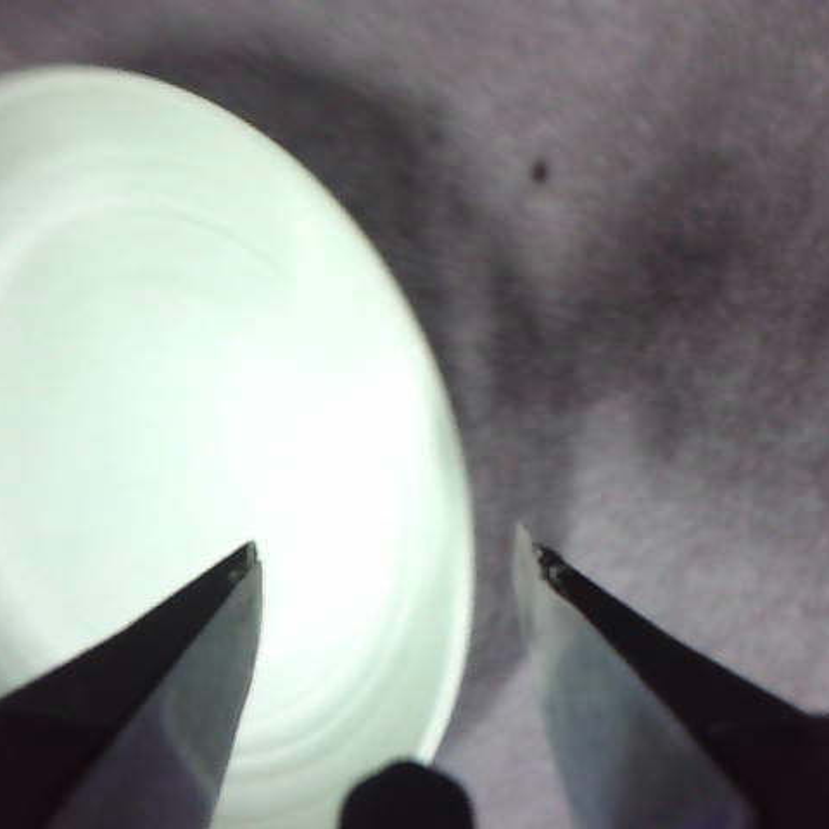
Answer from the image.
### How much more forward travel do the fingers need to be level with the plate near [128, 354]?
0.08 metres along the approach axis.

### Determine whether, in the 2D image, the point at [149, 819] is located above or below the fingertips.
In the 2D image, the point at [149, 819] is below the fingertips.

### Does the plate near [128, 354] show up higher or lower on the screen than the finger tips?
The plate near [128, 354] is higher in the image.

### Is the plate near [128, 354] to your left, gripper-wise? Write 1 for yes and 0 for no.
1

